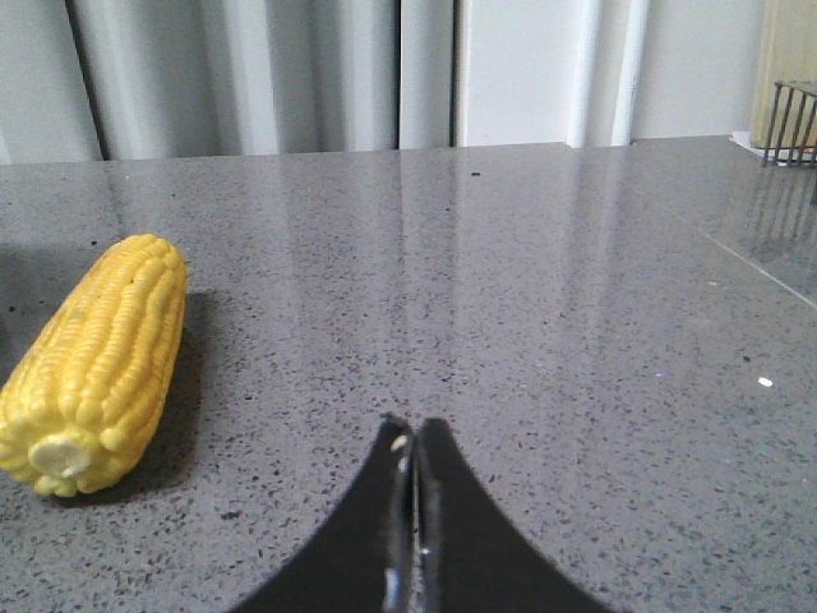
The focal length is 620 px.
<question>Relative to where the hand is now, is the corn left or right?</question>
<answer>left</answer>
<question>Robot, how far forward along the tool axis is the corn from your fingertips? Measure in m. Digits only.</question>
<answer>0.093</answer>
